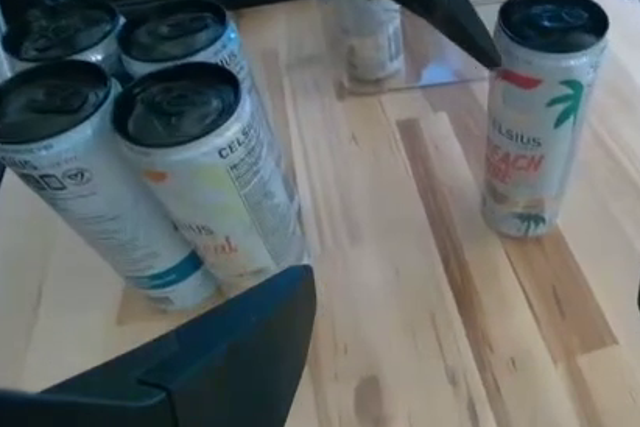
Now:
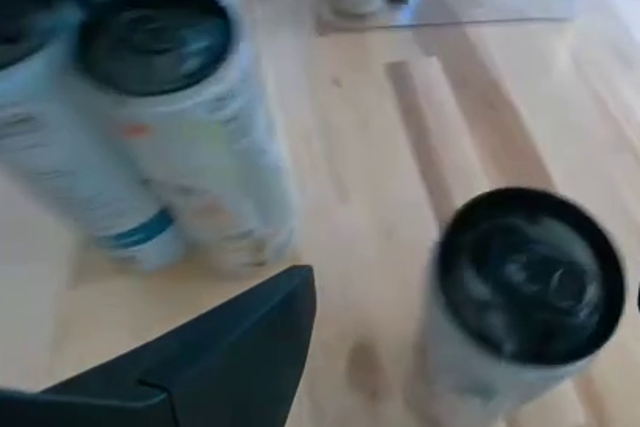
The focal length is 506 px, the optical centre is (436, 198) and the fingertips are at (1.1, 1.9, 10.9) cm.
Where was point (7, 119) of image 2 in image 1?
[62, 173]
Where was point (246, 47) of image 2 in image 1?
[247, 105]
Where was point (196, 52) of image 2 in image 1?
[208, 112]
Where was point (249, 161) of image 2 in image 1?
[256, 203]
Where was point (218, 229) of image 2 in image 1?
[233, 267]
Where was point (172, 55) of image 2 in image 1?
[186, 115]
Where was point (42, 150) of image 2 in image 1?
[92, 198]
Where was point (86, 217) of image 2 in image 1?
[126, 259]
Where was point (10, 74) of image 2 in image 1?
[66, 137]
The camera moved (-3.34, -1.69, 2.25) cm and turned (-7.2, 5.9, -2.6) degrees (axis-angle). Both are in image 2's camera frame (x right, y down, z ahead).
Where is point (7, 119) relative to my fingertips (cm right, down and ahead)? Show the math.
Match in image 1: (62, 173)
Lens distortion: small
With the camera's turn undone = (62, 173) rotated by (7.2, -5.9, 2.6) degrees = (-30, 83)
Disparity in x = -30 - 7 = -37 px
Pixels from centre = -30 - 436 = -466 px
Depth = (focal length * move right - pixels from centre * move ahead) / disparity = (506 * (-3.34) - (-466) * 2.25) / (-37) = (-1690.04 - (-1048.5)) / (-37) = -641.54 / (-37) = 17.3 cm
Right of the camera ~ -14.9 cm
Down from the camera ~ -2.7 cm
From the fingertips = (right, down, depth) - fingertips = (-14.9, -2.7, 17.3) - (1.1, 1.9, 10.9) = (-16.0, -4.6, 6.4) cm
If I closed now, would that point be between the fingertips? no
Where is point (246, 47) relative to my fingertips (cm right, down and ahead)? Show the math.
Match in image 1: (247, 105)
Lens distortion: small
With the camera's turn undone = (247, 105) rotated by (7.2, -5.9, 2.6) degrees = (184, 21)
Disparity in x = 184 - 246 = -62 px
Pixels from centre = 184 - 436 = -252 px
Depth = (focal length * move right - pixels from centre * move ahead) / disparity = (506 * (-3.34) - (-252) * 2.25) / (-62) = (-1690.04 - (-567)) / (-62) = -1123.04 / (-62) = 18.1 cm
Right of the camera = (x - centre x) * depth / focal length = (246 - 436) * 18.1 / 506 = -6.8 cm
Down from the camera = (y - centre y) * depth / focal length = (47 - 198) * 18.1 / 506 = -5.4 cm
From the fingertips = (right, down, depth) - fingertips = (-6.8, -5.4, 18.1) - (1.1, 1.9, 10.9) = (-7.9, -7.3, 7.2) cm
If I closed now, would that point be between the fingertips? no
